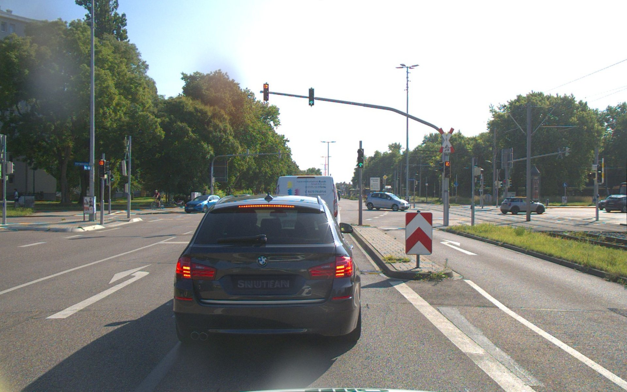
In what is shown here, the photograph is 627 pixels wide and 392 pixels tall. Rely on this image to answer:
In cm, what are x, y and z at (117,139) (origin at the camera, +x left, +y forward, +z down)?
(2121, 5556, -529)

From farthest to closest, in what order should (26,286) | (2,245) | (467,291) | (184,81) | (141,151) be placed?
(184,81) → (141,151) → (2,245) → (26,286) → (467,291)

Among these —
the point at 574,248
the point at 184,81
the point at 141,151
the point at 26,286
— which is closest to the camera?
the point at 26,286

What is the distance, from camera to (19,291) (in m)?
8.47

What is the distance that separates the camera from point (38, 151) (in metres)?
55.5

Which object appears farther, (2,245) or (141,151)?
(141,151)

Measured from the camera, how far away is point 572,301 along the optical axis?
25.7 feet

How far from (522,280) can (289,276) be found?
20.5 ft

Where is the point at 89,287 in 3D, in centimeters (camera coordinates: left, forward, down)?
(381, 879, 151)

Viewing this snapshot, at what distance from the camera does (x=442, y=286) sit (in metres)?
8.66

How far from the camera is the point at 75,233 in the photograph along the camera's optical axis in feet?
70.9

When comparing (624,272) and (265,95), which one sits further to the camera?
(265,95)

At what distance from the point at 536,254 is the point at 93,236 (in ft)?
50.5

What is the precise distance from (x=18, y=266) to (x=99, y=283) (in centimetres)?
404

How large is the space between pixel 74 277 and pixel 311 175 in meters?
7.02

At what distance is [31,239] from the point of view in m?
18.9

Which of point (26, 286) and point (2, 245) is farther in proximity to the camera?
point (2, 245)

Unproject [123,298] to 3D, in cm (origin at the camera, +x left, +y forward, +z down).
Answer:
(290, 783, 149)

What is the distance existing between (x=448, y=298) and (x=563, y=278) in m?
3.32

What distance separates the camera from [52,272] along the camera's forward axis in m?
10.4

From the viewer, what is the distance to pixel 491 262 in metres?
11.9

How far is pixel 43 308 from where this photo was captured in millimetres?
7228

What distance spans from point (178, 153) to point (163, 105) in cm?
703
